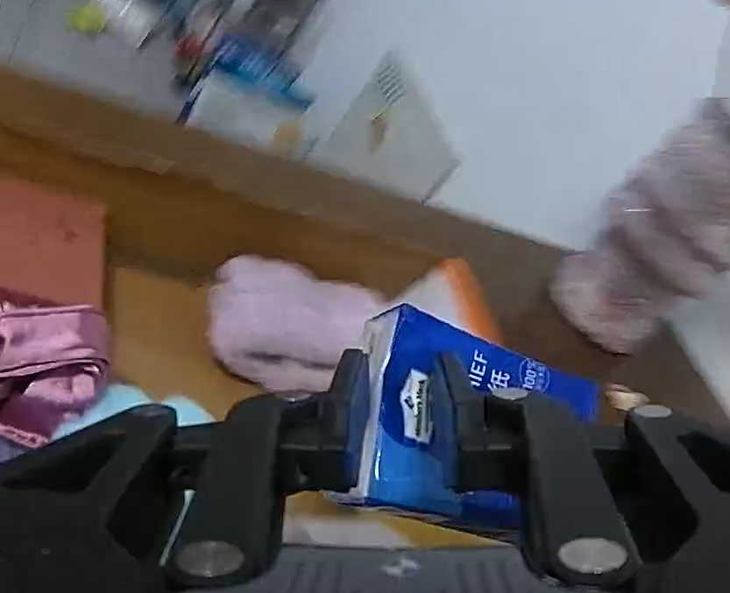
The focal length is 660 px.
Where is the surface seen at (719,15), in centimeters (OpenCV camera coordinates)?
(49.7, -38.1, 75.4)

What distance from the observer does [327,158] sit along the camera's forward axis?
1.538 metres

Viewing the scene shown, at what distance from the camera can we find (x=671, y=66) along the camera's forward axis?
2.691 feet

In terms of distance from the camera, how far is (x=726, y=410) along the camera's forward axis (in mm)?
662

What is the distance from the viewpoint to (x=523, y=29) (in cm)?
108.7

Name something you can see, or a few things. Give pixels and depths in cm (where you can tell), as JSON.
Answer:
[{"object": "open cardboard box", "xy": [267, 184]}, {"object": "pale pink fluffy roll", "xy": [289, 320], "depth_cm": 32.8}, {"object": "blue tissue pack", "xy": [414, 455], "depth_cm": 14.0}]

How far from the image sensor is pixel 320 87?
1688 mm

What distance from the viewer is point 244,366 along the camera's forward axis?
1.058 feet

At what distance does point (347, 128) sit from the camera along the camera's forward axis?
4.911 feet

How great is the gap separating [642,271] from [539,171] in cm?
49.8

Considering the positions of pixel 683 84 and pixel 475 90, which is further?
pixel 475 90

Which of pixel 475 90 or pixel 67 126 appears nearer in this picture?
pixel 67 126

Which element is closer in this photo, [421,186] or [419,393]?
[419,393]

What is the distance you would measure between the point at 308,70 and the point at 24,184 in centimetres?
160.4

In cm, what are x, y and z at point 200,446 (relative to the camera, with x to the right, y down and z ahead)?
(-2.4, 2.3, 9.4)

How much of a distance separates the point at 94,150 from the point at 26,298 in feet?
0.268

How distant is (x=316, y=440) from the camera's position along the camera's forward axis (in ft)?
0.329
